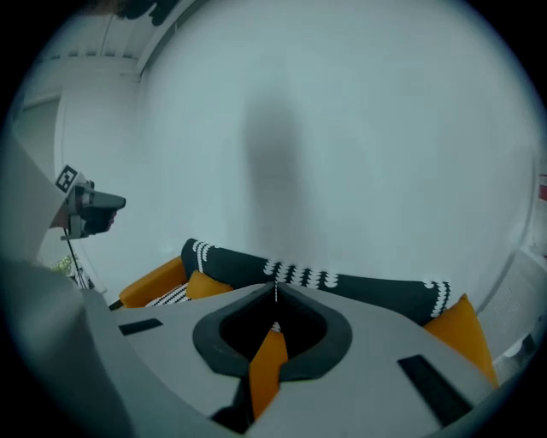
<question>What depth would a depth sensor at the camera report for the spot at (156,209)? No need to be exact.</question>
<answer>115 cm</answer>
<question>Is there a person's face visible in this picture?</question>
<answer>No, there is no face in view.</answer>
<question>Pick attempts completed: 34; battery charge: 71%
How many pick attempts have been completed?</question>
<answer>34 pick attempts have been completed.</answer>
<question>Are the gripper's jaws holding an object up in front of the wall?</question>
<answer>No, nothing is being held up in front of the wall.</answer>
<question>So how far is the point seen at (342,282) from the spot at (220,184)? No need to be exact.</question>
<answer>68 cm</answer>
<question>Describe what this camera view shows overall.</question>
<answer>A wide, round fisheye view looks over a grey gripper toward a plain pale wall. Along the wall is a dark cover with white patterns, with orange cushion-like shapes around it. On the left, a dark device with a black-and-white square marker sticks into view.</answer>
